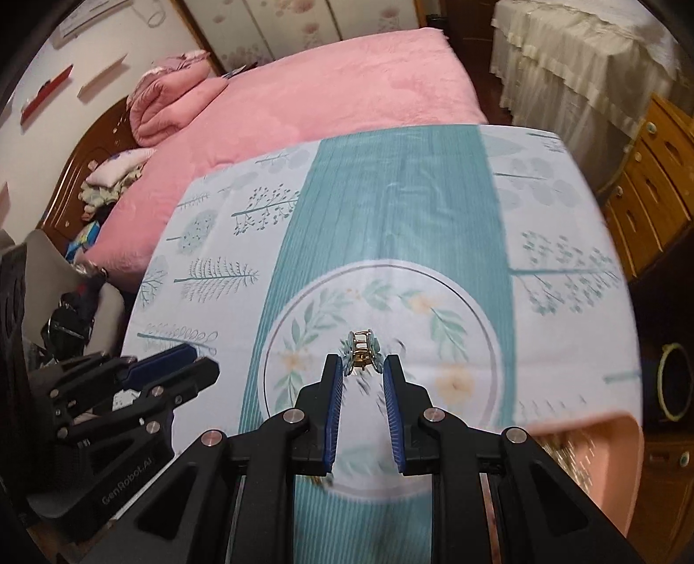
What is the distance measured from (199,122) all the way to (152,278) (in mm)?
1285

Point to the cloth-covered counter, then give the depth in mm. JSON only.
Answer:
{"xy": [217, 225], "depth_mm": 358}

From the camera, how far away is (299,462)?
64mm

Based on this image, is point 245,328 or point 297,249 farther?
point 297,249

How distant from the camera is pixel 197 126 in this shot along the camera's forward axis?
3.641 feet

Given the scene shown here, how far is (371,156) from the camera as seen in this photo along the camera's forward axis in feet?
1.07

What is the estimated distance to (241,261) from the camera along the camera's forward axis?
12.00 inches

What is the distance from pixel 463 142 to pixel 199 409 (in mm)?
444

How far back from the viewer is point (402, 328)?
21.4cm

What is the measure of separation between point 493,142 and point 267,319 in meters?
0.35

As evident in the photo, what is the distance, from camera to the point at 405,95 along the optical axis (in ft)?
2.04

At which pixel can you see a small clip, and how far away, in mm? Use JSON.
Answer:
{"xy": [362, 351], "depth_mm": 129}

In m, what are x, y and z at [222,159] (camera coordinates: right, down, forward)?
(-0.401, -0.397, 0.744)

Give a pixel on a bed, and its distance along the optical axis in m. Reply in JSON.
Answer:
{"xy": [331, 88], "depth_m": 0.785}

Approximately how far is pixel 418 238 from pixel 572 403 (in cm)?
20.4

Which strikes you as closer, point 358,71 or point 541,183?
point 541,183

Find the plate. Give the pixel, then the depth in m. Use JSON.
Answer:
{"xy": [492, 340], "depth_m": 0.188}

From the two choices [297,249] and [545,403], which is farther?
[297,249]

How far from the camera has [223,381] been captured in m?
0.24

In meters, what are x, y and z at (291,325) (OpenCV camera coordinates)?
(-0.052, 0.040, 0.245)

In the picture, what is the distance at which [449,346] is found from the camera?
197mm
